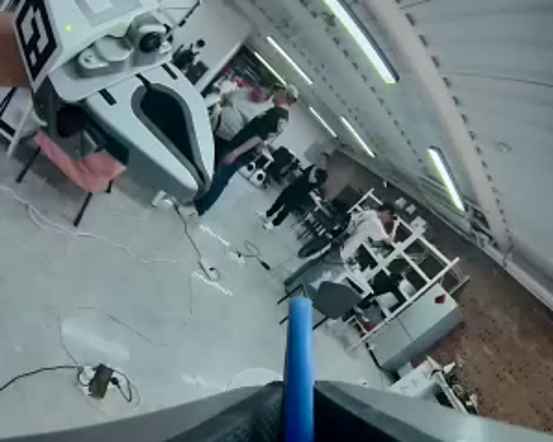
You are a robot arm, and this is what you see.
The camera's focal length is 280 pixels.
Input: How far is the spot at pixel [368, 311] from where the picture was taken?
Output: As far as I can tell, the spot at pixel [368, 311] is 20.6ft from the camera.
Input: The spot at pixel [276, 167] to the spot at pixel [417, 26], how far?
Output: The distance of the spot at pixel [276, 167] from the spot at pixel [417, 26] is about 14.7ft.
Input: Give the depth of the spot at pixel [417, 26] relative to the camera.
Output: The distance from the camera to the spot at pixel [417, 26] is 9.8ft.
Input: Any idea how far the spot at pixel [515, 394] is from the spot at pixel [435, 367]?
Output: The segment joining the spot at pixel [515, 394] and the spot at pixel [435, 367] has a length of 5.3ft.
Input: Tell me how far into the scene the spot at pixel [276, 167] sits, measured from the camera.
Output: Relative to the camera, the spot at pixel [276, 167] sits at a depth of 22.7ft.
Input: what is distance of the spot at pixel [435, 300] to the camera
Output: Along the camera's viewing axis, the spot at pixel [435, 300] is 17.0ft out.
